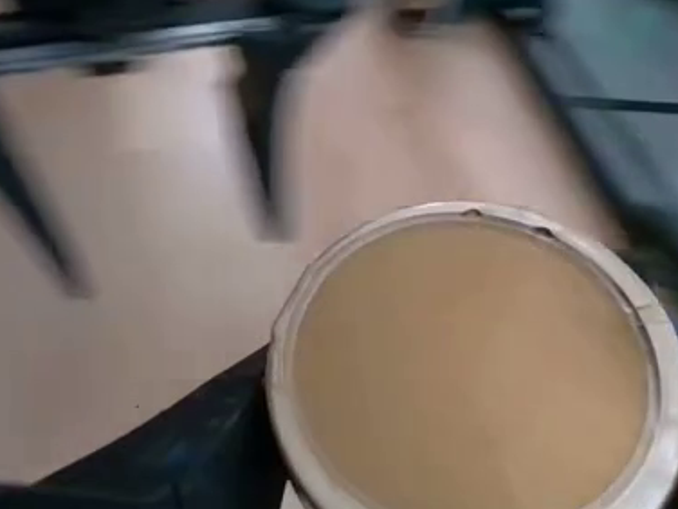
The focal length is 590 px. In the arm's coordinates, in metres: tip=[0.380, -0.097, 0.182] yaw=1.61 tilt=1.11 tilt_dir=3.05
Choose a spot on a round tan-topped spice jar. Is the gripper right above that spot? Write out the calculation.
Round tan-topped spice jar: pixel (469, 379)
Going straight down, the gripper lands at: (453, 370)
Offset right in the picture ~ -0.006 m (measured in the arm's xy plane; from this camera angle, the point appears right of the landing spot)
Offset up in the picture ~ -0.016 m
Picture right, in the arm's axes = (cos(yaw), sin(yaw)) = (cos(1.61), sin(1.61)) = (-0.039, 0.999)
Picture up, in the arm's axes = (-sin(yaw), cos(yaw)) = (-0.999, -0.039)
Move = offset right * picture right + offset up * picture up = -0.006 * (-0.039, 0.999) + (-0.016) * (-0.999, -0.039) = (0.016, -0.005) m
Target = tip + move = (0.380, -0.097) + (0.016, -0.005) = (0.396, -0.102) m
Distance to move = sqrt(0.016**2 + (-0.005)**2) = 0.017 m
Lined up (within 0.02 m)? 0.017 < 0.02, so yes
